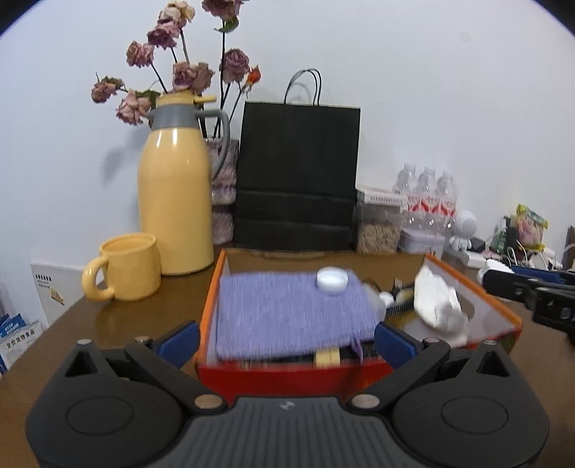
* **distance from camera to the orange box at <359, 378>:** 17.3 cm
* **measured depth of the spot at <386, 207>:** 53.5 cm
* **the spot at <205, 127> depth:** 49.6 cm
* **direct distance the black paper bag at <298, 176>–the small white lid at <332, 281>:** 35.3 cm
